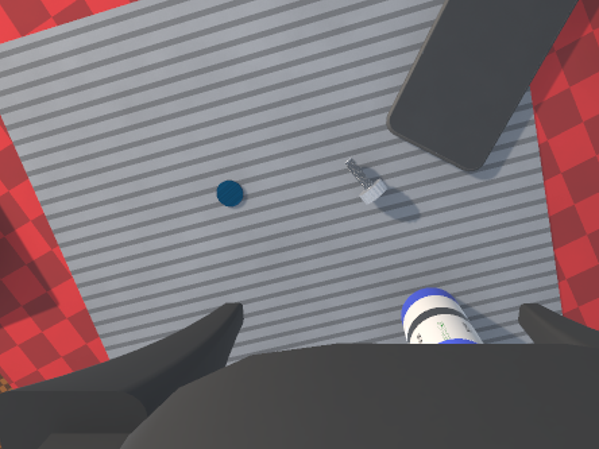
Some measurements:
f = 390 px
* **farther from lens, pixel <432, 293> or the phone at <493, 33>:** pixel <432, 293>
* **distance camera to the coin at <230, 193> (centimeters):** 30
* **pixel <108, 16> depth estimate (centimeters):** 28
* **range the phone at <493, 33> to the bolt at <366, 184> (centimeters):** 13
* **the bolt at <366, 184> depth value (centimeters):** 27
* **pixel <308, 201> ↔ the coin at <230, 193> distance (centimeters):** 6
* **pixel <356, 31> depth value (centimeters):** 26
